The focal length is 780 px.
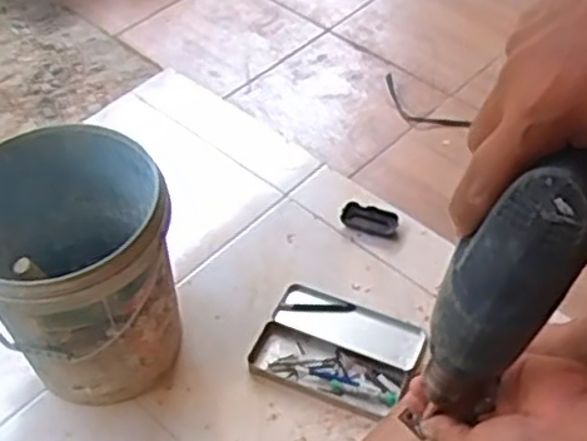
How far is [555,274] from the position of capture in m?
0.374

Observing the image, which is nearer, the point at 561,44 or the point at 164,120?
the point at 561,44

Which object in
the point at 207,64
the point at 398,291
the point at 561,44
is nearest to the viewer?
the point at 561,44

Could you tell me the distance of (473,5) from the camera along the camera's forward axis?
2051 millimetres

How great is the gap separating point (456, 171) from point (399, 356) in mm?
501

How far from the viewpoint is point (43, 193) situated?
1253 millimetres

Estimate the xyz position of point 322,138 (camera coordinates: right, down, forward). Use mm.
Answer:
(64, -183, 1745)

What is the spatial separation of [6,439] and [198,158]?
2.187ft

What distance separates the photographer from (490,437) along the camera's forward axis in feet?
1.458

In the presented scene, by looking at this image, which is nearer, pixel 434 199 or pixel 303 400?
pixel 303 400

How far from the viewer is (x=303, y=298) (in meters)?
1.403

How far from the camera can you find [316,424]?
1.251 metres

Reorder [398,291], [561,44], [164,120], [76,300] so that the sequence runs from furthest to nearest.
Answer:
[164,120] → [398,291] → [76,300] → [561,44]

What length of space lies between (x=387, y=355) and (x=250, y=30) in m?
1.037

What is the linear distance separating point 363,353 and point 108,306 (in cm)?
45.3

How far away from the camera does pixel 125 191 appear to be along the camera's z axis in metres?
1.273

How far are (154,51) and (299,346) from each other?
99.5 cm

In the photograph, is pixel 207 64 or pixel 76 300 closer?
pixel 76 300

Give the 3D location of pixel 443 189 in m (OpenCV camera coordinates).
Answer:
(0.306, -0.062, 1.587)

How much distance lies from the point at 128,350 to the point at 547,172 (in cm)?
97.9

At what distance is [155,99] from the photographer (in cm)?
177.8

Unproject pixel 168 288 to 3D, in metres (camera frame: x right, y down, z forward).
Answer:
(-0.192, 0.105, 1.206)

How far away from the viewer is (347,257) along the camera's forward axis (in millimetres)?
1466
